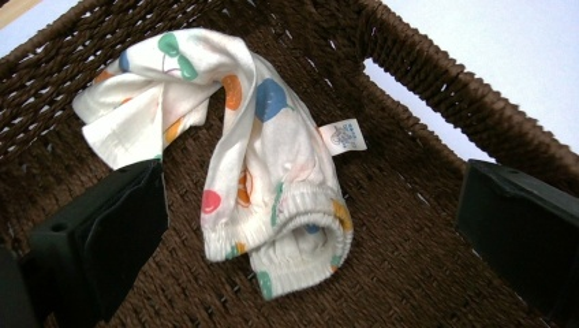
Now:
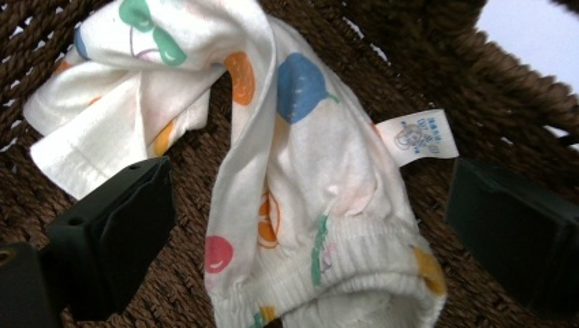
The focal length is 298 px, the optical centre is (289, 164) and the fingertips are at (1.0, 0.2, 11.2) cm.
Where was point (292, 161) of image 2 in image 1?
[263, 146]
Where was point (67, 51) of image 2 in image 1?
[107, 63]
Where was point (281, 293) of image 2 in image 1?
[250, 236]
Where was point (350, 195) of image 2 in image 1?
[298, 169]
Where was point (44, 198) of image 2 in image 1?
[73, 171]
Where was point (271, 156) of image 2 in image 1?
[249, 143]
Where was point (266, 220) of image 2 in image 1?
[244, 188]
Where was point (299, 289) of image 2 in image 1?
[263, 232]
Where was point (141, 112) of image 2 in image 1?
[161, 110]
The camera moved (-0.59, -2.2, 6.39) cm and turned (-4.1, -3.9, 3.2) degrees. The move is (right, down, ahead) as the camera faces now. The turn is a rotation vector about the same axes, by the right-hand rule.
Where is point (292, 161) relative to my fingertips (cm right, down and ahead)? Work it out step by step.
In image 1: (263, 146)
Lens distortion: small
Corrected for the turn = (263, 146) rotated by (4.1, 3.9, -3.2) degrees = (282, 126)
Parallax in y = 126 - 161 = -35 px
Pixels from centre = 126 - 164 = -38 px
Depth = (focal length * move down - pixels from centre * move ahead) / parallax = (298 * (-2.2) - (-38) * 6.39) / (-35) = (-655.6 - (-242.82)) / (-35) = -412.78 / (-35) = 11.8 cm
Right of the camera = (x - centre x) * depth / focal length = (292 - 289) * 11.8 / 298 = 0.1 cm
Down from the camera = (y - centre y) * depth / focal length = (161 - 164) * 11.8 / 298 = -0.1 cm
Offset = (right, down, depth) - fingertips = (0.1, -0.1, 11.8) - (1.0, 0.2, 11.2) = (-0.9, -0.3, 0.6) cm
If I closed now, would that point be between the fingertips? maybe
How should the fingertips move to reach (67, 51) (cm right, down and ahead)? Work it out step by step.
In image 1: (107, 63)
Lens distortion: small
Corrected for the turn = (107, 63) rotated by (4.1, 3.9, -3.2) degrees = (124, 53)
Parallax in x = 124 - 67 = 57 px
Pixels from centre = 124 - 289 = -165 px
Depth = (focal length * move right - pixels from centre * move ahead) / parallax = (298 * (-0.59) - (-165) * 6.39) / 57 = (-175.82 - (-1054.35)) / 57 = 878.53 / 57 = 15.4 cm
Right of the camera ≈ -11.7 cm
Down from the camera ≈ -5.9 cm
Offset = (right, down, depth) - fingertips = (-11.7, -5.9, 15.4) - (1.0, 0.2, 11.2) = (-12.7, -6.1, 4.2) cm
If I closed now, would that point be between the fingertips? no
